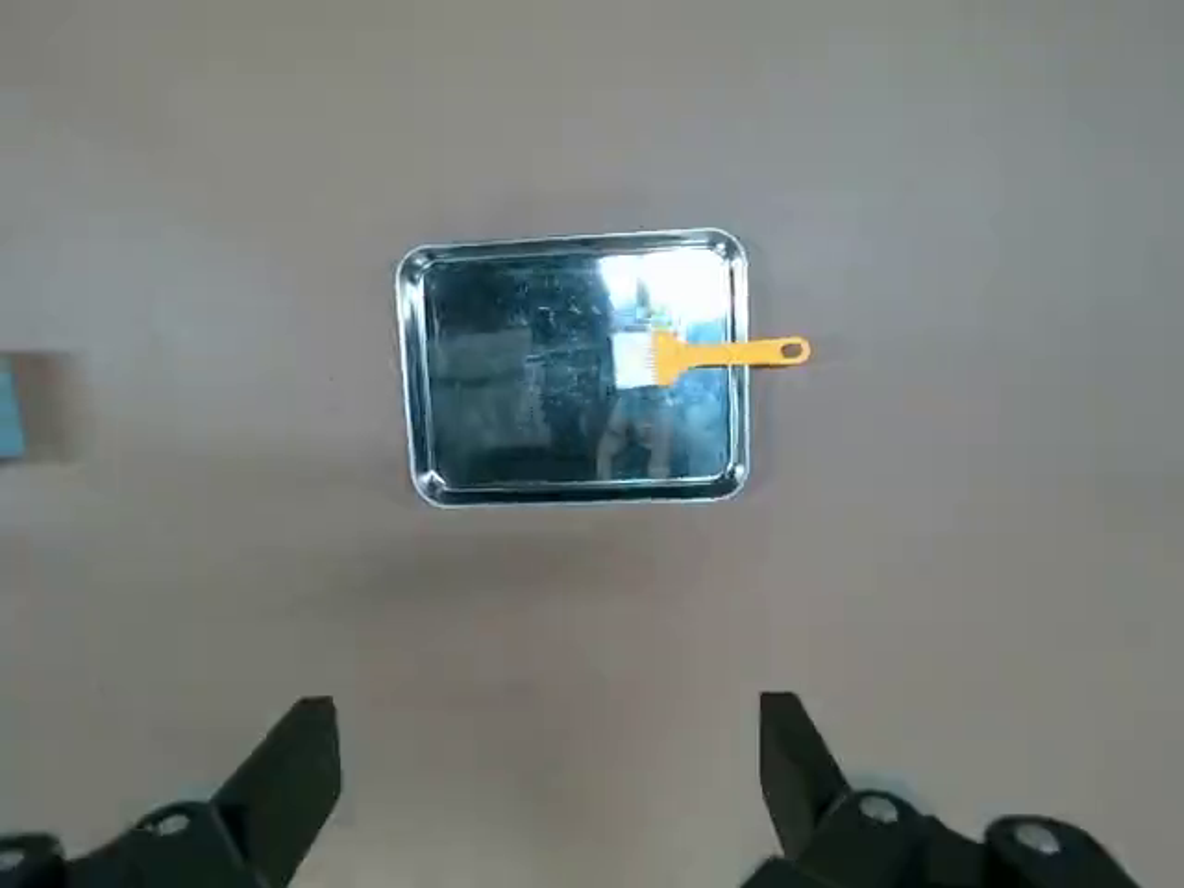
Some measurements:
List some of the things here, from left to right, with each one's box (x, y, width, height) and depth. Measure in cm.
- blue block: [0, 359, 26, 100]; 60.1 cm
- silver metal tray: [394, 229, 355, 276]; 57.4 cm
- orange brush: [612, 329, 198, 61]; 55.6 cm

